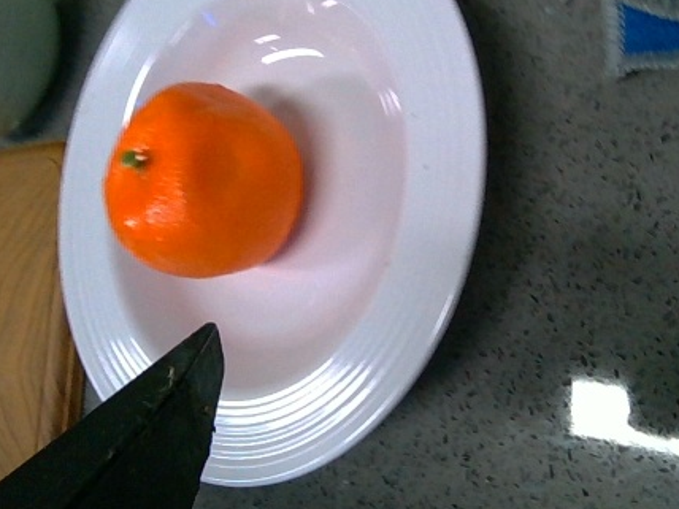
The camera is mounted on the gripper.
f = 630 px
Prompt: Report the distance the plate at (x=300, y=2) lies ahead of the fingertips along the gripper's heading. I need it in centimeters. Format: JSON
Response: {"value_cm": 18.1}

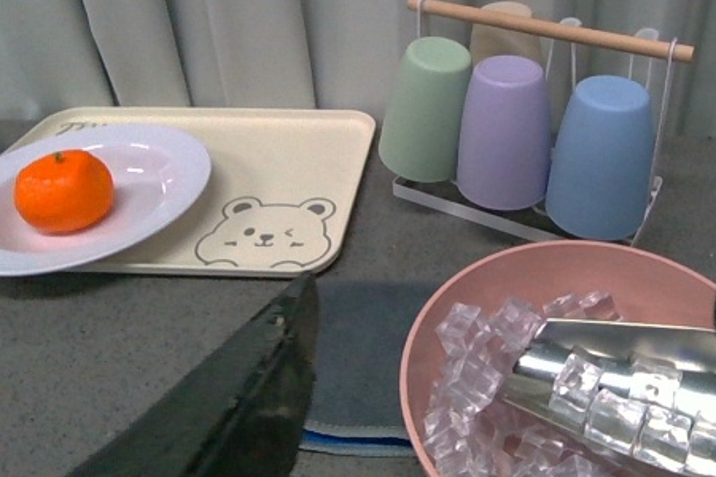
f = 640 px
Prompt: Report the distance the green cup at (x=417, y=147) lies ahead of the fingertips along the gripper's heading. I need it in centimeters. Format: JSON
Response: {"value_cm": 37.9}

